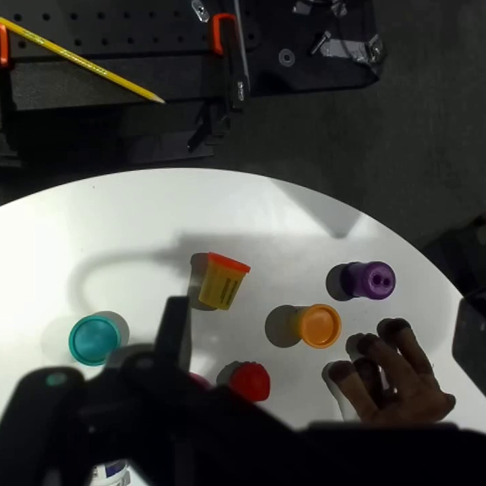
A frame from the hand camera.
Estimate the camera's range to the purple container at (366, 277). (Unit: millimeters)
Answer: 579 mm from the camera.
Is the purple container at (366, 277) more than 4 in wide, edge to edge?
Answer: no
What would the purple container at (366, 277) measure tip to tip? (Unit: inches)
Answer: Probably 2.5 in.
